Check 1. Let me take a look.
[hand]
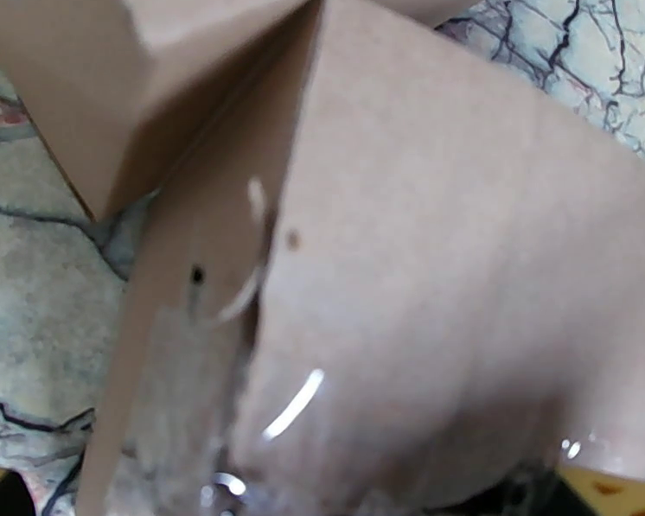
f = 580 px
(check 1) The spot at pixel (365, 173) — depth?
68 millimetres

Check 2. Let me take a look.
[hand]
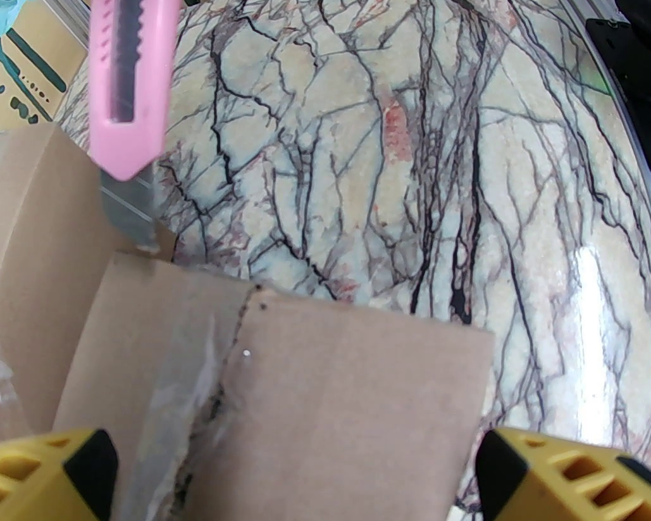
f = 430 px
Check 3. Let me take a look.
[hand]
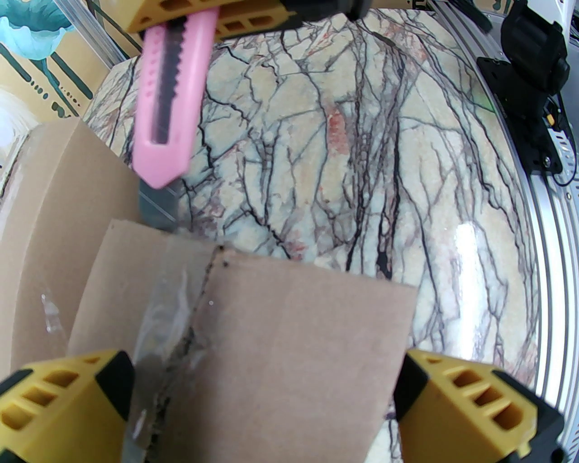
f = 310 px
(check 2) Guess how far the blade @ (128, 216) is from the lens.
113 millimetres

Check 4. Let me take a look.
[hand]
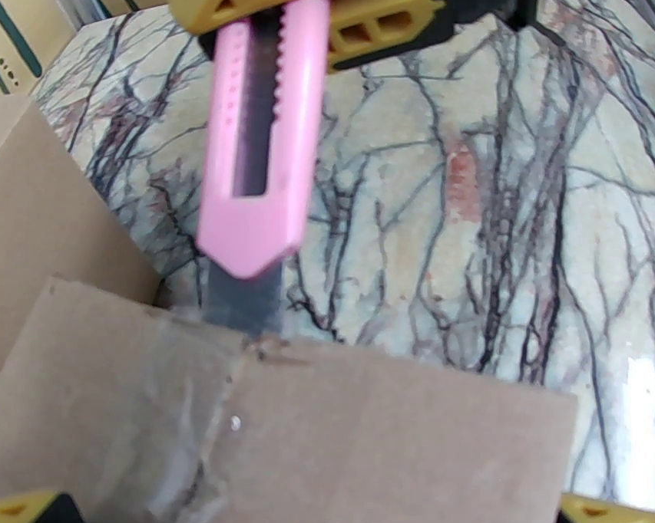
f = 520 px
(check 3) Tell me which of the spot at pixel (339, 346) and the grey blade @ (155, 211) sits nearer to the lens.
the spot at pixel (339, 346)

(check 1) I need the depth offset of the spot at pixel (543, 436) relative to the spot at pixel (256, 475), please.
20 millimetres

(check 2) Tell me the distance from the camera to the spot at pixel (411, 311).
273 millimetres

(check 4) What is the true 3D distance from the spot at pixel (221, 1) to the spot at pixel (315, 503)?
112 millimetres

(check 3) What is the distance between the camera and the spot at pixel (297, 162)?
310 millimetres

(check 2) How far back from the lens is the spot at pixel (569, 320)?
241 millimetres

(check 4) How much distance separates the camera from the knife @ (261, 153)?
112 millimetres

